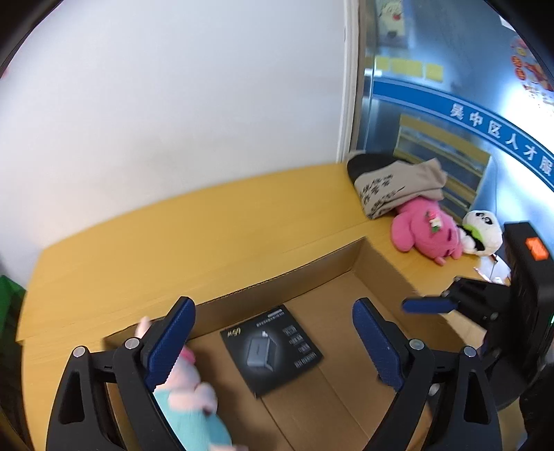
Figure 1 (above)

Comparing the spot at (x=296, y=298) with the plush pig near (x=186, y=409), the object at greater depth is the spot at (x=296, y=298).
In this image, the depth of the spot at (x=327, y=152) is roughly 87.6 centimeters.
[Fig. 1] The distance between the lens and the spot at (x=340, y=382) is 24.3 centimeters.
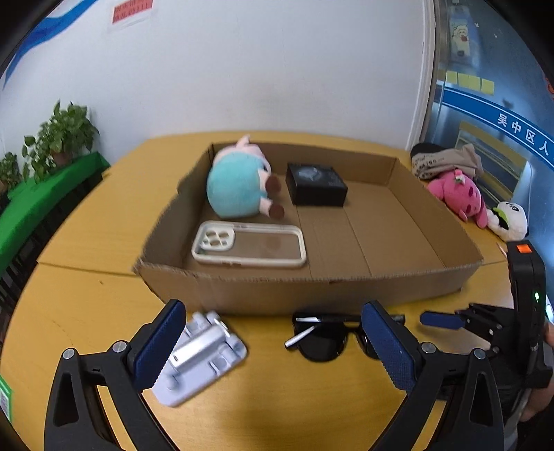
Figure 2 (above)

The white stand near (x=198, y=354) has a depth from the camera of 17.1 centimeters.
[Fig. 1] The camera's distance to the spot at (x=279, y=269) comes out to 42.2 centimeters.
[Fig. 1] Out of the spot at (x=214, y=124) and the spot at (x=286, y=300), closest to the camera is the spot at (x=286, y=300).
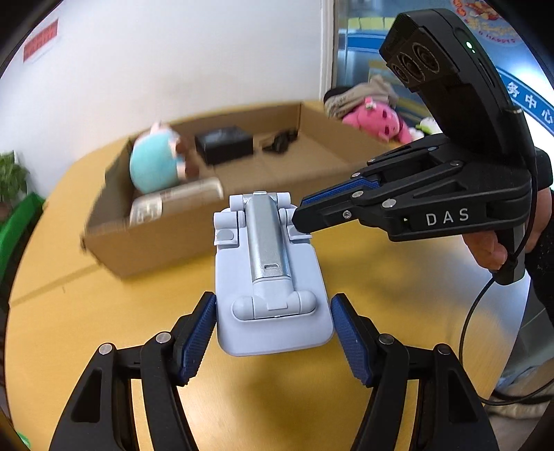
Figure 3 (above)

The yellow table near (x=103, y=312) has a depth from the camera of 18.3 centimeters.
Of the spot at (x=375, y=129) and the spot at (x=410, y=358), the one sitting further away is the spot at (x=375, y=129).
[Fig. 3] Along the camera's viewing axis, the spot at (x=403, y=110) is 69.3 centimeters out.
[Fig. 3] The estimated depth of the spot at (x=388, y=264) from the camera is 23.1 centimeters.
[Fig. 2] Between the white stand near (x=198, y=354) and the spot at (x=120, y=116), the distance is 111.7 centimeters.
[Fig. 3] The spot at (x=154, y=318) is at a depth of 18.7 centimeters.
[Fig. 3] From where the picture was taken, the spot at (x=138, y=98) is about 62.7 centimeters away.
